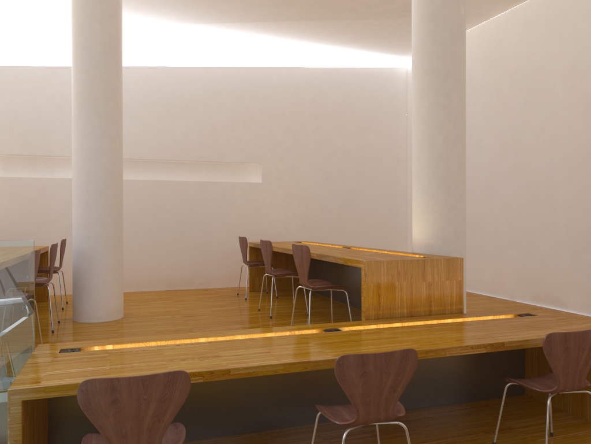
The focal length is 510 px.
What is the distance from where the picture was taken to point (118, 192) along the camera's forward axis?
14.9ft

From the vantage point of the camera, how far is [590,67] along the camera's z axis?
4.62m

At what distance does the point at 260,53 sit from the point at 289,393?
202 inches

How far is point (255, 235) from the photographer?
6.82 metres

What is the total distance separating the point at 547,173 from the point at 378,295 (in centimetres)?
281

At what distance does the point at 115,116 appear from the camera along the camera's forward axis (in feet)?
14.8

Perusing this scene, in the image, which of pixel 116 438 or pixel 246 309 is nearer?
pixel 116 438

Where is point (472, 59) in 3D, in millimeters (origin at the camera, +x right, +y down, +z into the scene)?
(2136, -1948, 6160)

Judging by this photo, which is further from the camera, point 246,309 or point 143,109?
point 143,109

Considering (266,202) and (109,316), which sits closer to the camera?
(109,316)

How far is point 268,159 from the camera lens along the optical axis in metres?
6.88

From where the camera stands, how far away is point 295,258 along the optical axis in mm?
3939

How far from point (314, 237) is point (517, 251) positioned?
8.74 ft

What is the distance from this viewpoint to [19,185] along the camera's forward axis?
592 cm

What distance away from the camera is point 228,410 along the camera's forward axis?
2.96 meters

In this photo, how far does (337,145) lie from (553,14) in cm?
308

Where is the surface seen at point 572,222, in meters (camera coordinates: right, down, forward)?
(2.60, 0.01, 4.81)

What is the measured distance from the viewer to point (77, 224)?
4.43 m

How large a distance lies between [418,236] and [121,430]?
2878mm

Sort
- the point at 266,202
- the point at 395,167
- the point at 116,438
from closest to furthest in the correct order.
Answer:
the point at 116,438
the point at 266,202
the point at 395,167

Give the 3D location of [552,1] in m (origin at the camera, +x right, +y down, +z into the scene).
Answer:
(2.52, -2.16, 5.03)

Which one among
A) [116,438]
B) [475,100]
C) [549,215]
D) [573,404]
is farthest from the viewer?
[475,100]

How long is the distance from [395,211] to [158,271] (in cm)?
345
